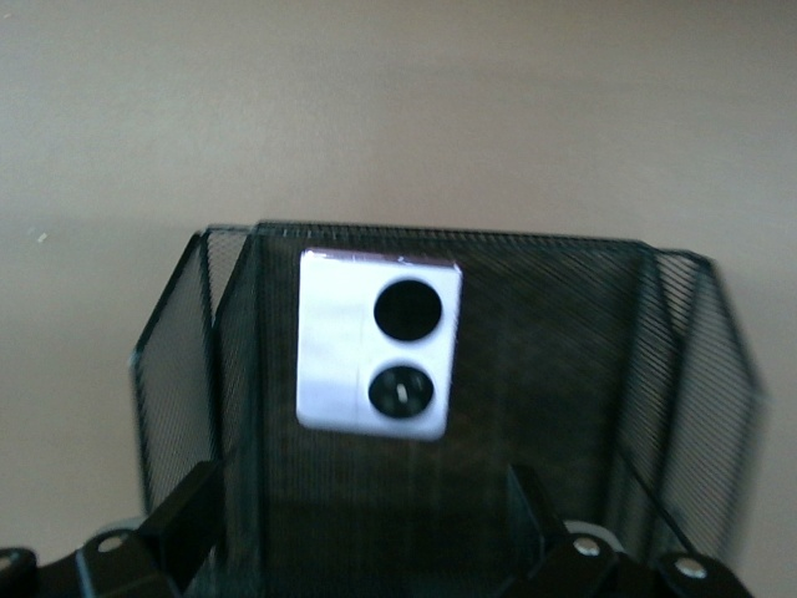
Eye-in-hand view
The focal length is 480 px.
Question: Is moving up or moving down in the wrist cam view what aims the gripper at the phone @ 381,360?
Options: down | up
Answer: up

Question: Along the tool's pointing axis, how far past the tip is the phone @ 381,360?
Options: 0.072m | 0.130m
Answer: 0.072m

Question: How far must I translate sideways so my jaws align with the phone @ 381,360?
Answer: right by 0.002m

